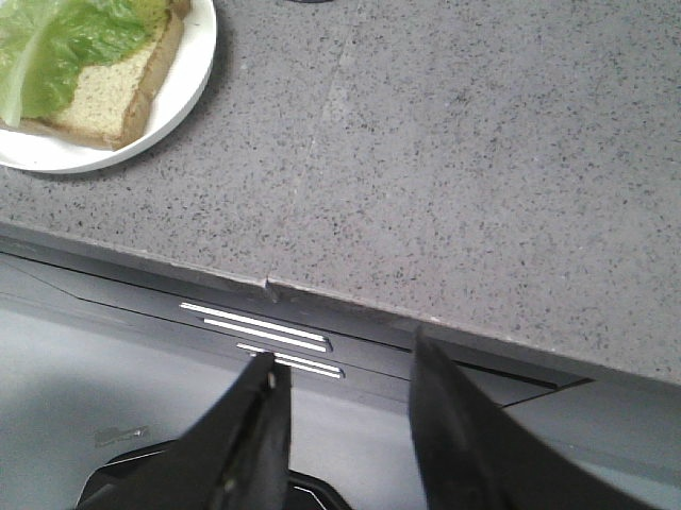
Estimate how much forward motion is left before the fingertips draw even with the bread. Report lengths in cm. Answer in a sentence.
Ignoring sideways offset, the bread is ahead of the fingertips along the tool axis by 22.7 centimetres.
Lining up with the lettuce — what's the left/right and up/down move for the gripper (cm)? Answer in a sentence.
For the TCP to aim directly at the lettuce, the required in-plane correction is 18.0 centimetres to the left and 7.5 centimetres up.
Left or right: where is the bread relative to the jaws? Answer in a sentence.
From the hand's current position, the bread is to the left.
